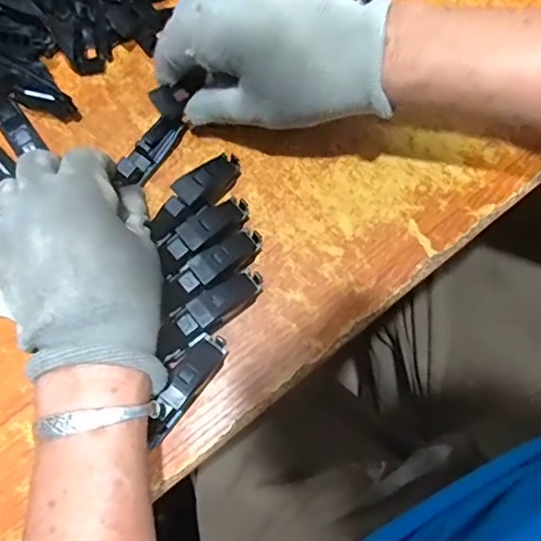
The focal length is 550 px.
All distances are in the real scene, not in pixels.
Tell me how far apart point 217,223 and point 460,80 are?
0.491ft

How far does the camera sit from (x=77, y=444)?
0.249 meters

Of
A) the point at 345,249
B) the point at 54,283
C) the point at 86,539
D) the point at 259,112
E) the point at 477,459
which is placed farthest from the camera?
the point at 477,459

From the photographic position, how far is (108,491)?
0.791 feet

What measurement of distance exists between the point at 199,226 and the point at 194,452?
0.429ft

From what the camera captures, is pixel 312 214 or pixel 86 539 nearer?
pixel 86 539

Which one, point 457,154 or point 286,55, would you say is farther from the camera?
point 457,154

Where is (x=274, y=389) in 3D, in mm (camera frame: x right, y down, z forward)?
(2, 70, 317)

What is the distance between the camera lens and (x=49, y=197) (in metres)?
0.266

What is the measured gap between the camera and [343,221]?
1.136 feet

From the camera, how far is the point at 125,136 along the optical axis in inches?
14.26

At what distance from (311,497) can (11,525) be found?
0.197m

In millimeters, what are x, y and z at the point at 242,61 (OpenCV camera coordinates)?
(-15, -109, 288)

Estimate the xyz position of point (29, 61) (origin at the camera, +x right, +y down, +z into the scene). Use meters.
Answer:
(-0.159, -0.138, 0.360)

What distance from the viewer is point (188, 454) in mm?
307

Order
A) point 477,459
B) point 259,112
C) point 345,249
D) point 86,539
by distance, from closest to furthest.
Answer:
point 86,539
point 259,112
point 345,249
point 477,459

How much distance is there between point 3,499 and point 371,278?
250 millimetres

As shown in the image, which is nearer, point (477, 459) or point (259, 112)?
point (259, 112)

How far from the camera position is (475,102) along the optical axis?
0.283 meters

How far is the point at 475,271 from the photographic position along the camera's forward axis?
0.491m

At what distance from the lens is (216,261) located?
0.316m

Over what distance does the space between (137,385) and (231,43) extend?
0.180m

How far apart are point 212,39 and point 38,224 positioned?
130 mm
